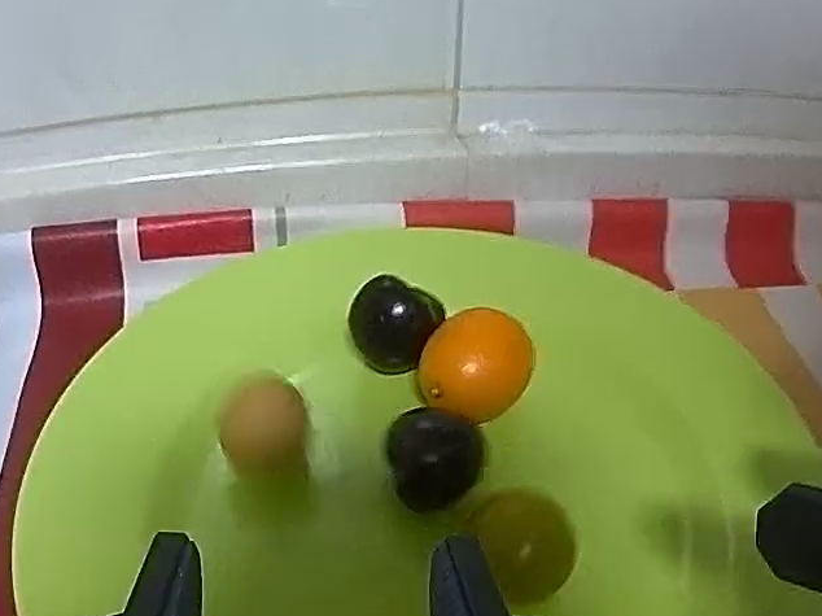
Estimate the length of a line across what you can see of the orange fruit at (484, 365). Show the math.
True size ≈ 3.2 cm
Opposite edges: (425, 344), (528, 381)
Size in pixels = sqrt((528 - 425)^2 + (381 - 344)^2) = 109 px
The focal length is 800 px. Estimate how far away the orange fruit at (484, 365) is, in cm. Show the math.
Depth = focal length * true size / size in pixels = 800 * 3.2 / 109 = 23.5 cm
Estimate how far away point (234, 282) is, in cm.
26.2
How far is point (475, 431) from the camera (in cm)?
20.4
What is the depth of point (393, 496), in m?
0.213
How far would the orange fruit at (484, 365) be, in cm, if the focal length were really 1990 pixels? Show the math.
Depth = focal length * true size / size in pixels = 1990 * 3.2 / 109 = 58.4 cm
